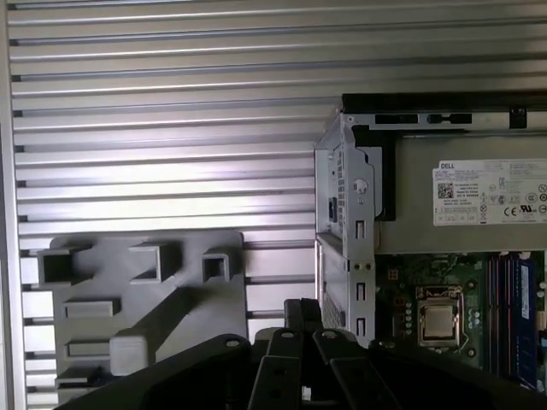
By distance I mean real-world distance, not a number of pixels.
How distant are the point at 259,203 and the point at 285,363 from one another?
0.942ft

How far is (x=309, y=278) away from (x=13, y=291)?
34.3 cm

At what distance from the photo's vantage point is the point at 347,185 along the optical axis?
0.676 ft

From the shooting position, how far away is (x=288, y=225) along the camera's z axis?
378 mm

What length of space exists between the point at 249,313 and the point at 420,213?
0.772 feet

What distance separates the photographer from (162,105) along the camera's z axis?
377mm

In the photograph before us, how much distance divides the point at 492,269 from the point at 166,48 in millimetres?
431

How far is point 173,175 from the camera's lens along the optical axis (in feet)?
1.246

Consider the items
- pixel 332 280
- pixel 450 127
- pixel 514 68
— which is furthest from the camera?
pixel 514 68

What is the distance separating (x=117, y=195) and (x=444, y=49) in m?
0.399

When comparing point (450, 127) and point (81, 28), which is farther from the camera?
point (81, 28)

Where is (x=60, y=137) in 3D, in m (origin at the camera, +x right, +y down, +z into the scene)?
(-0.244, -0.082, 0.382)

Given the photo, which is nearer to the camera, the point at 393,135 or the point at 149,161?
the point at 393,135

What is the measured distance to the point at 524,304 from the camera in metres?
0.343

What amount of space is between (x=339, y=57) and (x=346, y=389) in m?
0.361

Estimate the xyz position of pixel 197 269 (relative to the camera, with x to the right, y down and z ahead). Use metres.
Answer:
(-0.085, 0.068, 0.376)

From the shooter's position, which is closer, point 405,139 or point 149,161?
point 405,139

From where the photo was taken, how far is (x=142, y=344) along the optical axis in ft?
0.781

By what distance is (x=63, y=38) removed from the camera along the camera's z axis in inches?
14.87

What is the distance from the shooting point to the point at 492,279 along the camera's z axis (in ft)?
1.176

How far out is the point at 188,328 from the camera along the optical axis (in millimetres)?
377

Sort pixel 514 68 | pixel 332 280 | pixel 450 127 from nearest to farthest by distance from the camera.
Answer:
pixel 450 127
pixel 332 280
pixel 514 68

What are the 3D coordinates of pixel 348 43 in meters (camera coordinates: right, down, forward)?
(0.082, -0.182, 0.369)
